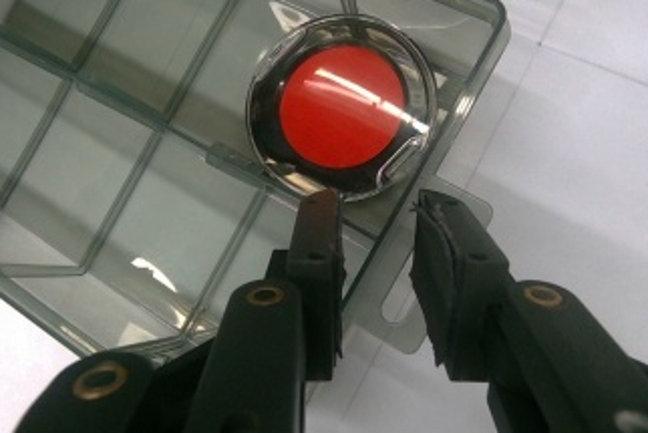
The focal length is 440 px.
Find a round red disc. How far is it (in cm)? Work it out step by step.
Location: (343, 95)
Edges: (329, 165), (354, 45)
Size in pixels = √((354 - 329)² + (165 - 45)²) = 123 px
Real size ≈ 3.9 cm
Distance = focal length · real size / size in pixels = 440 · 3.9 / 123 = 14.0 cm
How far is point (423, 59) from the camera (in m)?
0.125
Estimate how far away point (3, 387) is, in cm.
16.3
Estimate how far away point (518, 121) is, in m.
0.140
